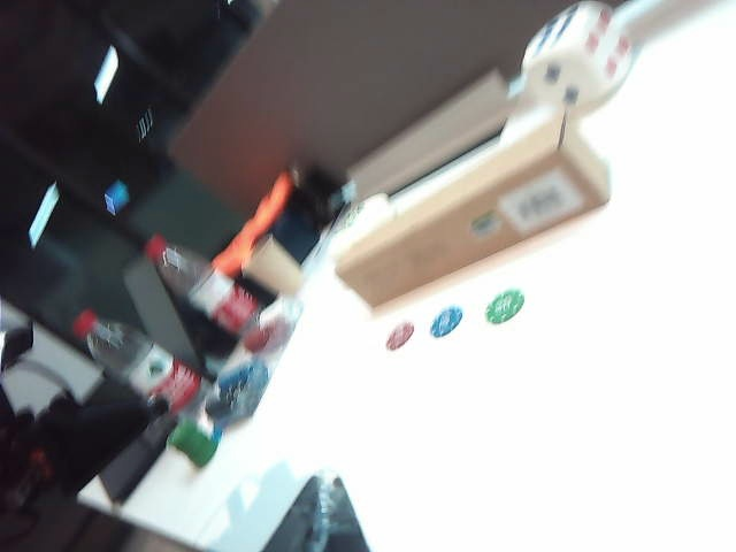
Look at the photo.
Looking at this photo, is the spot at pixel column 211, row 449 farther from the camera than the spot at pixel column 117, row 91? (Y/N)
N

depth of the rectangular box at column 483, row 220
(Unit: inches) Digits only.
18.6

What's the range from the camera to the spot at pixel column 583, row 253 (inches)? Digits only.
15.9

